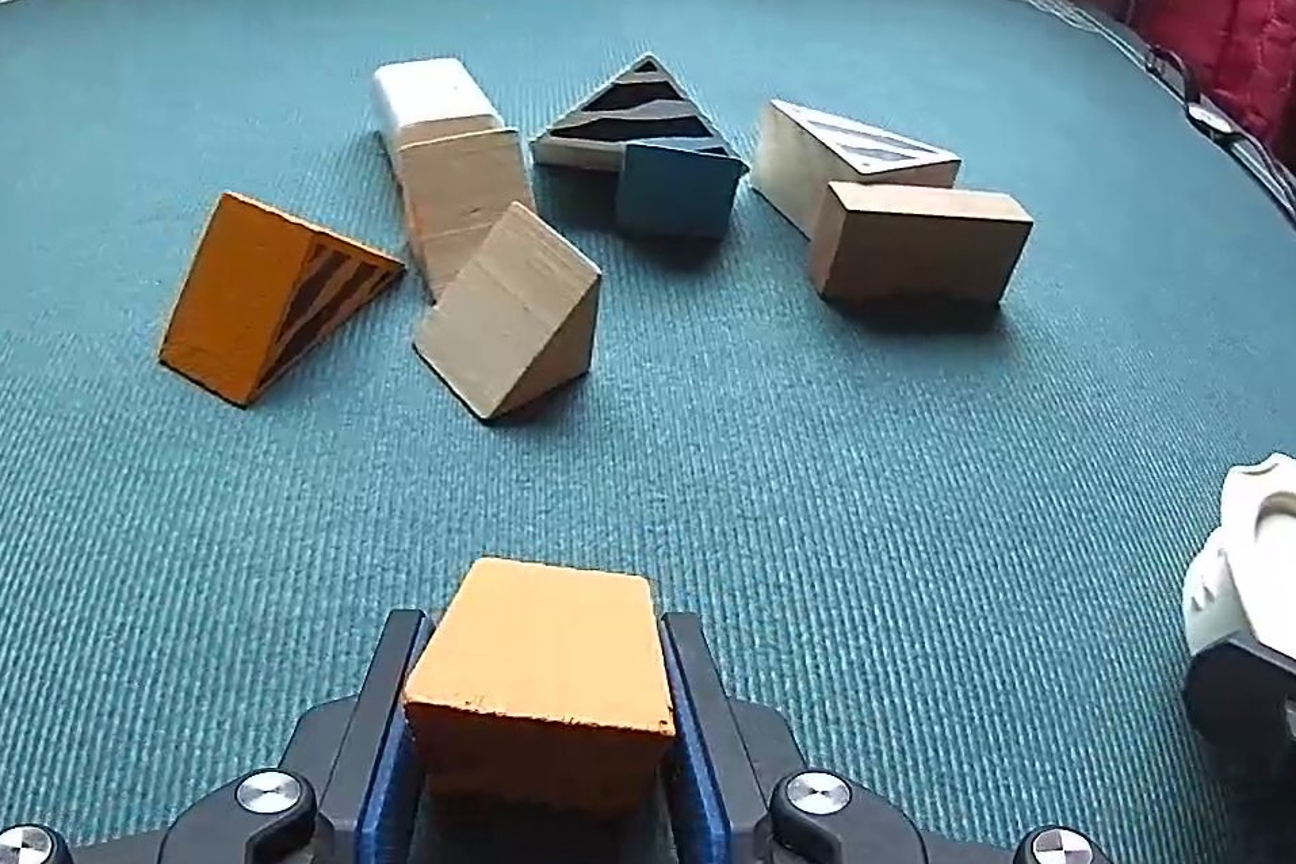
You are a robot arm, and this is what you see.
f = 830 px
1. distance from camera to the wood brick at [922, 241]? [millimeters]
The depth is 189 mm.
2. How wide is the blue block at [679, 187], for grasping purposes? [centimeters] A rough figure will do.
My estimate is 3 cm.
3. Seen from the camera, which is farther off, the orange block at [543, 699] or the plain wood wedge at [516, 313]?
It would be the plain wood wedge.
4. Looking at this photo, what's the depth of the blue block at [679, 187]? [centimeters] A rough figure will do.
Looks like 20 cm.
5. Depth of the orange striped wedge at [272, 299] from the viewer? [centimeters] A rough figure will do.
The camera is 16 cm from the orange striped wedge at [272, 299].
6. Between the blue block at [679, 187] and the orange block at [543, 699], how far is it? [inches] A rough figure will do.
Roughly 6 in in a straight line.
